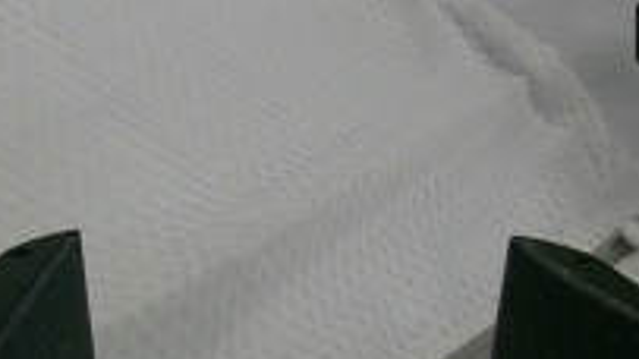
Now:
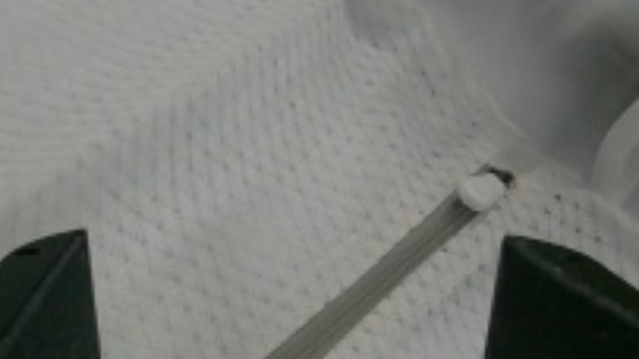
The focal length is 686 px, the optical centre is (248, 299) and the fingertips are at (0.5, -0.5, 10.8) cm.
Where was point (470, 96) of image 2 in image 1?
[623, 165]
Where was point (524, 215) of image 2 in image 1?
out of view
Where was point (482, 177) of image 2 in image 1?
out of view
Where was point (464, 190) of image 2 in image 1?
[626, 229]
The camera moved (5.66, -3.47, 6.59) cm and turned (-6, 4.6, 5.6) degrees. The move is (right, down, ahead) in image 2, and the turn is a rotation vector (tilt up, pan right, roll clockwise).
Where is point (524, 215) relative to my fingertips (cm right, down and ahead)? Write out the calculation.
Same point in image 1: out of view, so can't triangulate
Estimated depth ≈ 21.3 cm
Right of the camera = (x − centre x) × depth / focal length = (524 − 248) × 21.3 / 686 = 8.6 cm
Down from the camera = (y − centre y) × depth / focal length = (215 − 299) × 21.3 / 686 = -2.6 cm
Offset = (right, down, depth) − fingertips = (8.6, -2.6, 21.3) − (0.5, -0.5, 10.8) = (8.1, -2.1, 10.5) cm
Between the fingers? no
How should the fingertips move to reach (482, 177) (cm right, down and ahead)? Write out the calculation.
Same point in image 1: out of view, so can't triangulate
Estimated depth ≈ 21.3 cm
Right of the camera = (x − centre x) × depth / focal length = (482 − 248) × 21.3 / 686 = 7.3 cm
Down from the camera = (y − centre y) × depth / focal length = (177 − 299) × 21.3 / 686 = -3.8 cm
Offset = (right, down, depth) − fingertips = (7.3, -3.8, 21.3) − (0.5, -0.5, 10.8) = (6.8, -3.3, 10.5) cm
Between the fingers? no
